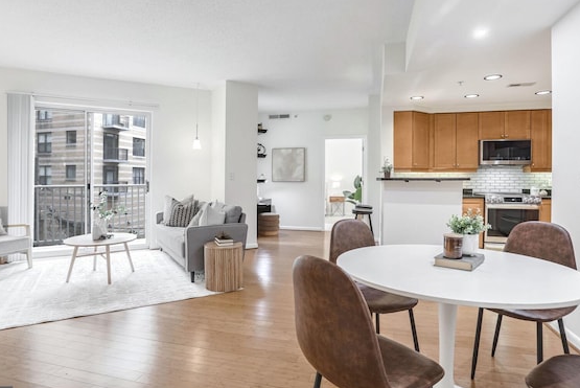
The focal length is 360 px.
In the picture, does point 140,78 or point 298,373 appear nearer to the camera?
point 298,373

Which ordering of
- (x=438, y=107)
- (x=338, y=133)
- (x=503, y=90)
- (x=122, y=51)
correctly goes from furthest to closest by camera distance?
(x=338, y=133)
(x=438, y=107)
(x=503, y=90)
(x=122, y=51)

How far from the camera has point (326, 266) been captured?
122 cm

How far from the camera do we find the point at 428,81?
456cm

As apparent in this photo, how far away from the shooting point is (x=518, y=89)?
5.19 metres

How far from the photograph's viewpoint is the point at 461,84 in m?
4.82

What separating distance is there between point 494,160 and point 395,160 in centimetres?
161

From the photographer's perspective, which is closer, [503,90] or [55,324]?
[55,324]

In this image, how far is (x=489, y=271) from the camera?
5.57 ft

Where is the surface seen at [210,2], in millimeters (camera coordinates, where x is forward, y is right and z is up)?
(3101, -709, 1701)

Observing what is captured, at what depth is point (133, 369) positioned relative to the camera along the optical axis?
7.37ft

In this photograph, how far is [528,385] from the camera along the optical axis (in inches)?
53.7

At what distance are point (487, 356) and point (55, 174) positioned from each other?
5934 mm

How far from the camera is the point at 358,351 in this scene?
4.01 feet

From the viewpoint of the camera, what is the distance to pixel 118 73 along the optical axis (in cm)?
526

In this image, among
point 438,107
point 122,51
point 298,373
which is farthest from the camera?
point 438,107

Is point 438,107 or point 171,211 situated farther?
point 438,107

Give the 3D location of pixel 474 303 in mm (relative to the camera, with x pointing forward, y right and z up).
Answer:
(1274, 640, -380)

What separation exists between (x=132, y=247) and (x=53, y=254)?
1.12m

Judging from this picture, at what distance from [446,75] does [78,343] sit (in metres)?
4.62

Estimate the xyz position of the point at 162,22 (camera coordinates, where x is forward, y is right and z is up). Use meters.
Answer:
(3.52, -1.30, 1.74)

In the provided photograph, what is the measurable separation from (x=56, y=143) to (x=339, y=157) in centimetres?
785

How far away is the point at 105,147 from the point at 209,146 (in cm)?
171
